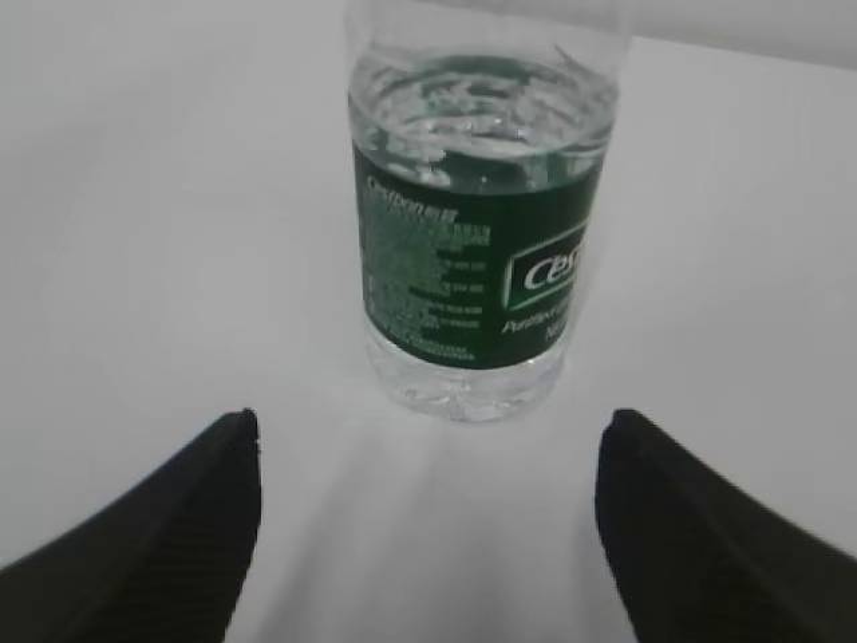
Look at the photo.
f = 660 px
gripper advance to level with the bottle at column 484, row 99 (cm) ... 4
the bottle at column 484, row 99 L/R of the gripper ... right
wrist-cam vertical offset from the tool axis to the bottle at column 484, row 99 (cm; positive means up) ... +5
